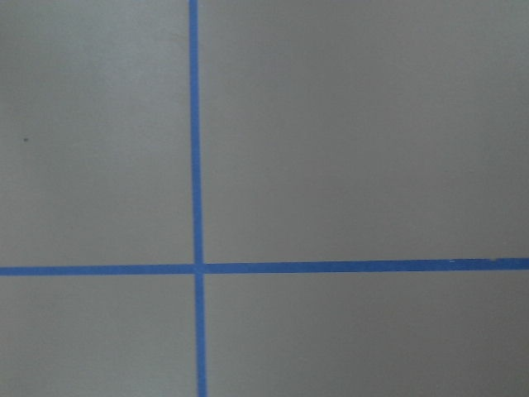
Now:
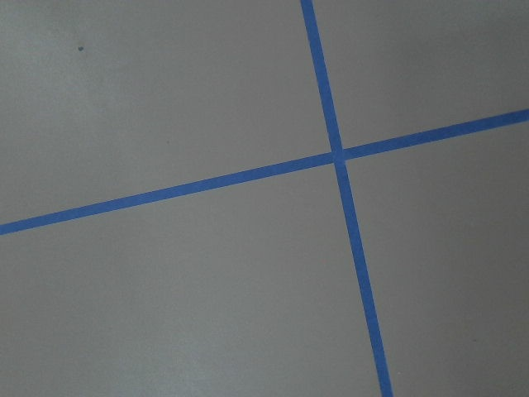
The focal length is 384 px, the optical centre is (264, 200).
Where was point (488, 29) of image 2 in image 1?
[337, 183]
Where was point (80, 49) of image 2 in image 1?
[25, 140]
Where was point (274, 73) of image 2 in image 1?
[160, 187]
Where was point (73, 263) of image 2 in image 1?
out of view
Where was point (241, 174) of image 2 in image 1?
[120, 267]
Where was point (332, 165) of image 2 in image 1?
[192, 275]
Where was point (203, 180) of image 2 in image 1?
[90, 266]
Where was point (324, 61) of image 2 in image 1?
[201, 185]
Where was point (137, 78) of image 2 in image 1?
[59, 171]
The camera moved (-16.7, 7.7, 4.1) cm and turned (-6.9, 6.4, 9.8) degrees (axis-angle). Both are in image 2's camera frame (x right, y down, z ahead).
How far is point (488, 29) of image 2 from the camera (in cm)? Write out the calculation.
Same point in image 1: (337, 183)
Lens distortion: small
Corrected for the turn = (337, 183) rotated by (6.9, -6.4, -9.8) degrees = (286, 128)
Disparity in x = 286 - 488 = -202 px
Pixels from centre = 286 - 264 = 22 px
Depth = (focal length * move right - pixels from centre * move ahead) / disparity = (384 * (-16.7) - 22 * 4.1) / (-202) = (-6412.8 - 90.2) / (-202) = -6503 / (-202) = 32.2 cm
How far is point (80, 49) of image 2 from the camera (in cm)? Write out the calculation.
Same point in image 1: (25, 140)
Lens distortion: small
Corrected for the turn = (25, 140) rotated by (6.9, -6.4, -9.8) degrees = (-57, 135)
Disparity in x = -57 - 80 = -137 px
Pixels from centre = -57 - 264 = -321 px
Depth = (focal length * move right - pixels from centre * move ahead) / disparity = (384 * (-16.7) - (-321) * 4.1) / (-137) = (-6412.8 - (-1316.1)) / (-137) = -5096.7 / (-137) = 37.2 cm
